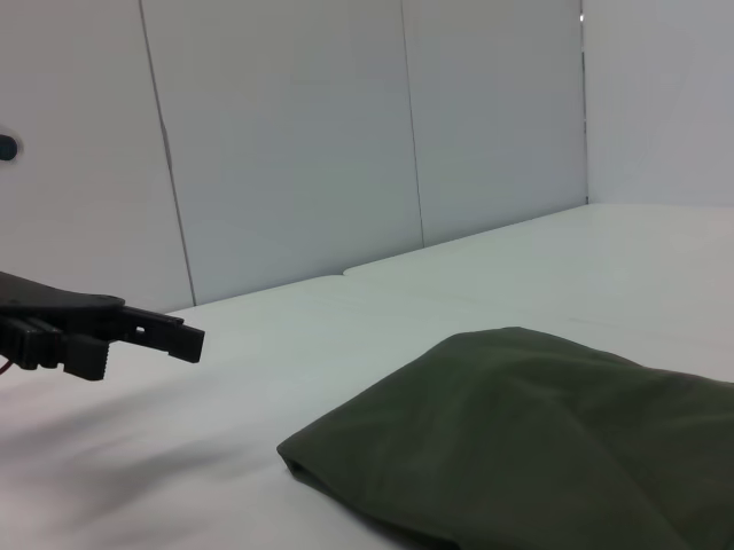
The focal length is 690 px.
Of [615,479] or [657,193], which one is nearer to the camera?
[615,479]

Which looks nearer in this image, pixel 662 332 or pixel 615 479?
pixel 615 479

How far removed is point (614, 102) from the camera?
3.965 ft

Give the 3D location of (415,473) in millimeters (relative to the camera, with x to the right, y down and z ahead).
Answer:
(24, 112, 397)

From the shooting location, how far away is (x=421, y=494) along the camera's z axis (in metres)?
0.37

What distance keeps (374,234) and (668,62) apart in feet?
1.79

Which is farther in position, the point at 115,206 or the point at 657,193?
the point at 657,193

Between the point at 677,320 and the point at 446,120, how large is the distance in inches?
22.87

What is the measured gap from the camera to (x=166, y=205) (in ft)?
2.81

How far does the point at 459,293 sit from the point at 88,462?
449 millimetres

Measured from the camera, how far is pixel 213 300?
0.91 m

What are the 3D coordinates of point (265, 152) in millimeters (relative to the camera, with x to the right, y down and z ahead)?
(-144, -165, 923)

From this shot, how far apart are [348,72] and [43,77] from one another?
0.40 m

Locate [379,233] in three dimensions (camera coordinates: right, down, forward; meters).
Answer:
(0.008, -0.067, 1.055)

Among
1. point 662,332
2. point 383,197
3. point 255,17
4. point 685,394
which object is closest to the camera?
point 685,394

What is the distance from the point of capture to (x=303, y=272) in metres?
0.98

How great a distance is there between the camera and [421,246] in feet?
3.65

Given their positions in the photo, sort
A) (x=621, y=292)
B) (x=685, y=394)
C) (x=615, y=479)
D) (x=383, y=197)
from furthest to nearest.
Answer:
1. (x=383, y=197)
2. (x=621, y=292)
3. (x=685, y=394)
4. (x=615, y=479)

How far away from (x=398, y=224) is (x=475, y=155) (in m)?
0.19

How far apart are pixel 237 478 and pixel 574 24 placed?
104.8 centimetres

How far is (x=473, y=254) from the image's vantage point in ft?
3.29

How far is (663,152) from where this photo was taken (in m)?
1.17

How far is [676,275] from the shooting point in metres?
0.76
